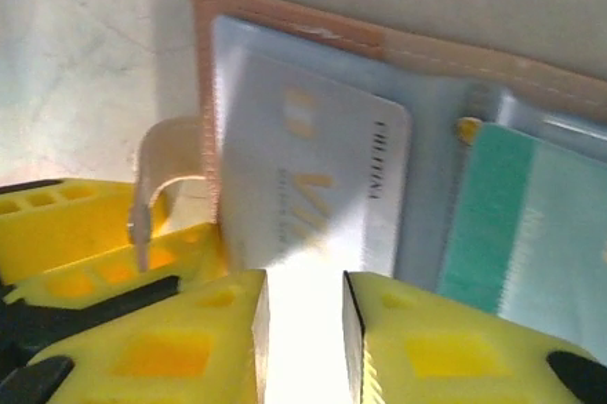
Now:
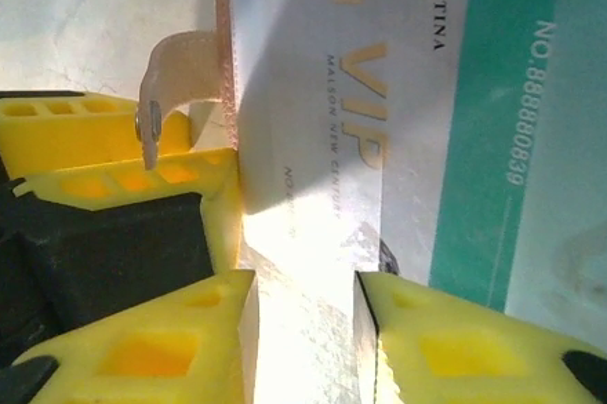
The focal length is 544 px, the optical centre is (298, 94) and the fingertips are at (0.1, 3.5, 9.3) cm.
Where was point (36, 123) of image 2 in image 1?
[18, 219]
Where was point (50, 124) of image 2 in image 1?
[32, 218]
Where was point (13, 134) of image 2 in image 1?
out of view
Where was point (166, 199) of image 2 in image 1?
[147, 286]
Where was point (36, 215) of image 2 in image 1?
[27, 322]
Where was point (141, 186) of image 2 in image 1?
[123, 276]
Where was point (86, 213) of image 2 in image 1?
[73, 312]
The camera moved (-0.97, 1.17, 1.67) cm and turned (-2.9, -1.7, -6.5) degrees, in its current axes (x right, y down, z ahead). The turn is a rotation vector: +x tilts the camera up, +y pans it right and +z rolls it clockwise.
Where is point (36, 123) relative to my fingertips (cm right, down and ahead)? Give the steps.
In image 1: (18, 219)
Lens distortion: small
With the camera's turn undone = (18, 219) rotated by (2.9, 1.7, 6.5) degrees = (30, 158)
Disparity in y = 158 − 123 = 35 px
Pixels from centre = 158 − 94 = 64 px
Depth = (focal length × move down − pixels from centre × move ahead) ÷ disparity = (544 × 1.17 − 64 × 1.67) ÷ 35 = (636.48 − 106.88) ÷ 35 = 529.6 ÷ 35 = 15.1 cm
Right of the camera = (x − centre x) × depth ÷ focal length = (36 − 298) × 15.1 ÷ 544 = -7.3 cm
Down from the camera = (y − centre y) × depth ÷ focal length = (123 − 94) × 15.1 ÷ 544 = 0.8 cm
From the fingertips = (right, down, depth) − fingertips = (-7.3, 0.8, 15.1) − (0.1, 3.5, 9.3) = (-7.4, -2.7, 5.8) cm
Between the fingers? no
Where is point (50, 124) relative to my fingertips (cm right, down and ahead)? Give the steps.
In image 1: (32, 218)
Lens distortion: small
With the camera's turn undone = (32, 218) rotated by (2.9, 1.7, 6.5) degrees = (43, 159)
Disparity in y = 159 − 124 = 35 px
Pixels from centre = 159 − 94 = 65 px
Depth = (focal length × move down − pixels from centre × move ahead) ÷ disparity = (544 × 1.17 − 65 × 1.67) ÷ 35 = (636.48 − 108.55) ÷ 35 = 527.93 ÷ 35 = 15.1 cm
Right of the camera = (x − centre x) × depth ÷ focal length = (50 − 298) × 15.1 ÷ 544 = -6.9 cm
Down from the camera = (y − centre y) × depth ÷ focal length = (124 − 94) × 15.1 ÷ 544 = 0.8 cm
From the fingertips = (right, down, depth) − fingertips = (-6.9, 0.8, 15.1) − (0.1, 3.5, 9.3) = (-7.0, -2.7, 5.8) cm
Between the fingers? no
